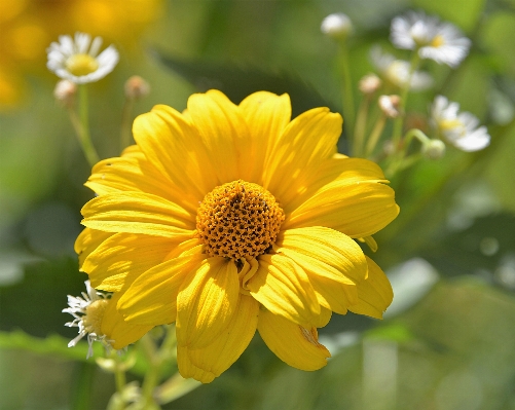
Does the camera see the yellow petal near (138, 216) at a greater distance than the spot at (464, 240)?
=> No.
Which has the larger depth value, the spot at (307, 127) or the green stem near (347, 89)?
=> The green stem near (347, 89).
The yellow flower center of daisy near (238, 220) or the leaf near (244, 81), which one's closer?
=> The yellow flower center of daisy.
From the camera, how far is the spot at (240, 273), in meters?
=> 0.195 m.
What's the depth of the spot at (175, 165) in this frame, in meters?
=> 0.204 m.
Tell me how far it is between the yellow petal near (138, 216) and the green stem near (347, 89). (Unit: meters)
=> 0.069 m.
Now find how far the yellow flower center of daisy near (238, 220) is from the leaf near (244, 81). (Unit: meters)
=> 0.068 m.
